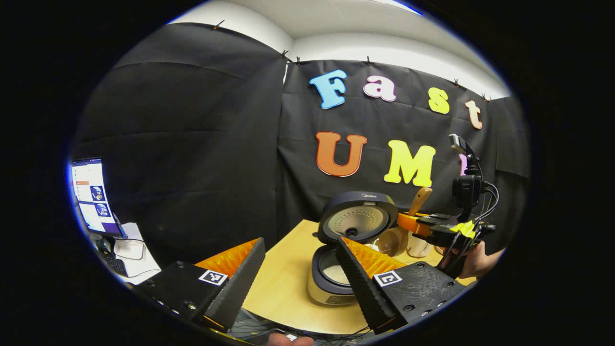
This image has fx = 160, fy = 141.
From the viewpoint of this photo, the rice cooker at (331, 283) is 11.1 inches away.
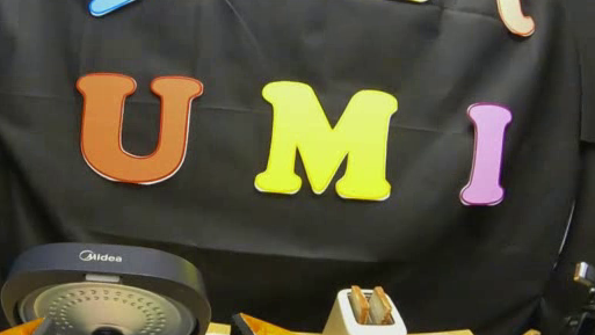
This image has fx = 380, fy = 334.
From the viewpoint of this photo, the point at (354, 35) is 33.5 inches away.
